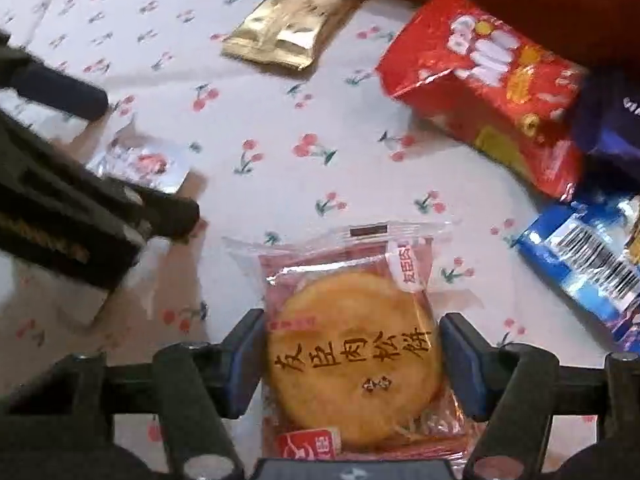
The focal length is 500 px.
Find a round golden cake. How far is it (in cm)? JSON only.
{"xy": [353, 347], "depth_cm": 12.8}
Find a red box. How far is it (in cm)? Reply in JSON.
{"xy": [592, 6], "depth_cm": 19.1}
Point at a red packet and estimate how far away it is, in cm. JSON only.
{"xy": [486, 83], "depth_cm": 19.0}
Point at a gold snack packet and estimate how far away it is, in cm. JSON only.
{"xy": [290, 27], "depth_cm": 23.8}
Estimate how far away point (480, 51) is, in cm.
20.1
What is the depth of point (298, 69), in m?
0.233
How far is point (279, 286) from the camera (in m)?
0.143
